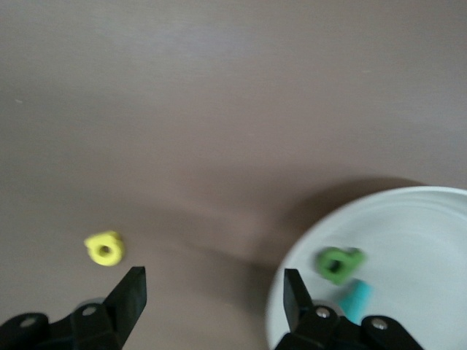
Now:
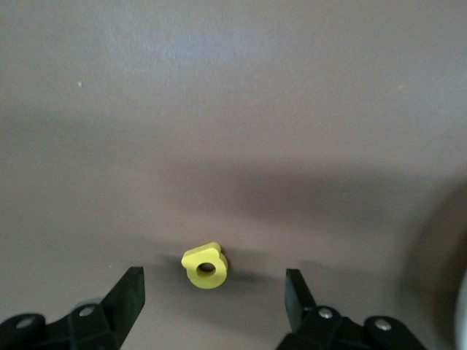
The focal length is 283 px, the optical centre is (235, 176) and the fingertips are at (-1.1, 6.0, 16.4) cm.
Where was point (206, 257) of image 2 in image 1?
[104, 242]
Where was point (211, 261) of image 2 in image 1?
[109, 245]
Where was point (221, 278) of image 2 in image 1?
[117, 259]
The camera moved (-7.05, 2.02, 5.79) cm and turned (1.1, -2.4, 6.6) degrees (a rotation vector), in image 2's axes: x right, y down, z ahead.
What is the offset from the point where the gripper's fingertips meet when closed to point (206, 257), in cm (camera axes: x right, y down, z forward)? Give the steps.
In image 1: (104, 242)
Lens distortion: small
Without the rotation = (104, 242) rotated by (-1.1, 2.4, -6.6) degrees = (126, 260)
Shift in x = 126 − 206 = -80 px
Pixels from centre = 126 − 235 = -109 px
Depth = (focal length × move right − pixels from centre × move ahead) ÷ shift = (283 × (-7.05) − (-109) × 5.79) ÷ (-80) = (-1995.15 − (-631.11)) ÷ (-80) = -1364.04 ÷ (-80) = 17.1 cm
Right of the camera = (x − centre x) × depth ÷ focal length = (206 − 235) × 17.1 ÷ 283 = -1.8 cm
Down from the camera = (y − centre y) × depth ÷ focal length = (257 − 176) × 17.1 ÷ 283 = 4.9 cm
From the fingertips = (right, down, depth) − fingertips = (-1.8, 4.9, 17.1) − (-1.1, 6.0, 16.4) = (-0.7, -1.1, 0.7) cm
Would the fingertips close on that exact spot? maybe
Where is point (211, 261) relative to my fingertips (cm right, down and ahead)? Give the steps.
In image 1: (109, 245)
Lens distortion: small
Without the rotation = (109, 245) rotated by (-1.1, 2.4, -6.6) degrees = (131, 263)
Shift in x = 131 − 211 = -80 px
Pixels from centre = 131 − 235 = -104 px
Depth = (focal length × move right − pixels from centre × move ahead) ÷ shift = (283 × (-7.05) − (-104) × 5.79) ÷ (-80) = (-1995.15 − (-602.16)) ÷ (-80) = -1392.99 ÷ (-80) = 17.4 cm
Right of the camera = (x − centre x) × depth ÷ focal length = (211 − 235) × 17.4 ÷ 283 = -1.5 cm
Down from the camera = (y − centre y) × depth ÷ focal length = (261 − 176) × 17.4 ÷ 283 = 5.2 cm
From the fingertips = (right, down, depth) − fingertips = (-1.5, 5.2, 17.4) − (-1.1, 6.0, 16.4) = (-0.4, -0.8, 1.0) cm
Would the fingertips close on that exact spot? maybe
